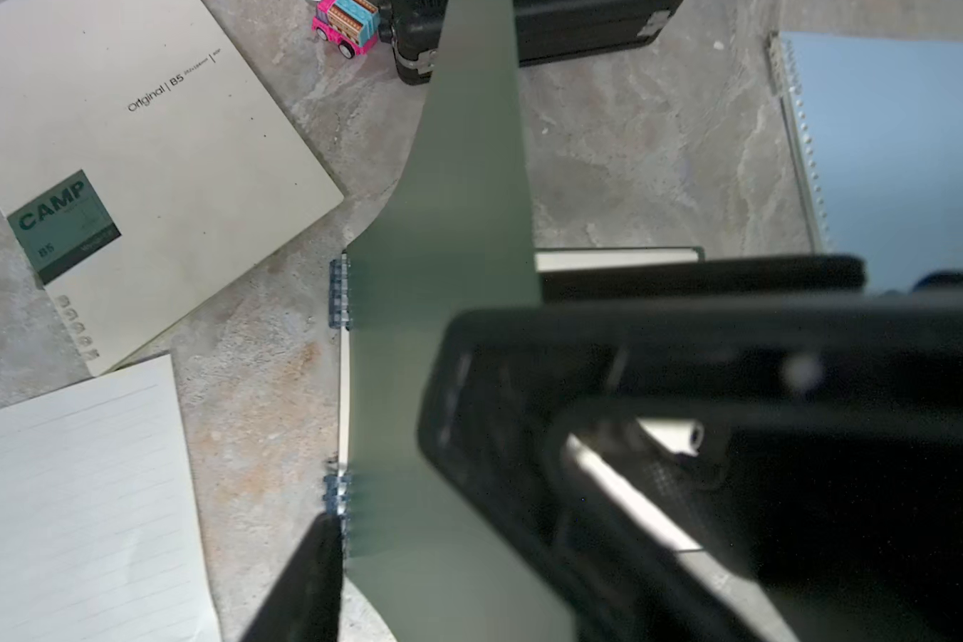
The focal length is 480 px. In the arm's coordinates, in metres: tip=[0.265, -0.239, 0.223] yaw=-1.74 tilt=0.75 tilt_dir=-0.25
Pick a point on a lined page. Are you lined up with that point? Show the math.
Lined page: pixel (33, 541)
Where the gripper would land, going straight down: (404, 443)
Offset right in the image ≈ -0.212 m
Offset up in the image ≈ -0.049 m
Image right, in the arm's axes = (cos(yaw), sin(yaw)) = (cos(-1.74), sin(-1.74)) = (-0.168, -0.986)
Image up, in the arm's axes = (-sin(yaw), cos(yaw)) = (0.986, -0.168)
Move = offset right * image right + offset up * image up = -0.212 * (-0.168, -0.986) + (-0.049) * (0.986, -0.168) = (-0.013, 0.217) m
New position = tip + move = (0.265, -0.239) + (-0.013, 0.217) = (0.252, -0.022) m
Length of the move = sqrt((-0.013)^2 + 0.217^2) = 0.217 m
Lined up (within 0.02 m)? 0.217 >= 0.02, so no
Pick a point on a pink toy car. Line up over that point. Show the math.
Pink toy car: pixel (347, 19)
Where the gripper would land, going straight down: (404, 443)
Offset right in the image ≈ -0.045 m
Offset up in the image ≈ 0.263 m
Image right, in the arm's axes = (cos(yaw), sin(yaw)) = (cos(-1.74), sin(-1.74)) = (-0.168, -0.986)
Image up, in the arm's axes = (-sin(yaw), cos(yaw)) = (0.986, -0.168)
Move = offset right * image right + offset up * image up = -0.045 * (-0.168, -0.986) + 0.263 * (0.986, -0.168) = (0.267, 0.000) m
New position = tip + move = (0.265, -0.239) + (0.267, 0.000) = (0.532, -0.239) m
Length of the move = sqrt(0.267^2 + 0.000^2) = 0.267 m
Lined up before moving (within 0.02 m)? 0.267 >= 0.02, so no
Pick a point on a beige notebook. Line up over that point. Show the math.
Beige notebook: pixel (152, 173)
Where the gripper would land, going straight down: (404, 443)
Offset right in the image ≈ -0.177 m
Offset up in the image ≈ 0.165 m
Image right, in the arm's axes = (cos(yaw), sin(yaw)) = (cos(-1.74), sin(-1.74)) = (-0.168, -0.986)
Image up, in the arm's axes = (-sin(yaw), cos(yaw)) = (0.986, -0.168)
Move = offset right * image right + offset up * image up = -0.177 * (-0.168, -0.986) + 0.165 * (0.986, -0.168) = (0.192, 0.147) m
New position = tip + move = (0.265, -0.239) + (0.192, 0.147) = (0.457, -0.092) m
Length of the move = sqrt(0.192^2 + 0.147^2) = 0.242 m
Lined up before moving (within 0.02 m)? 0.242 >= 0.02, so no
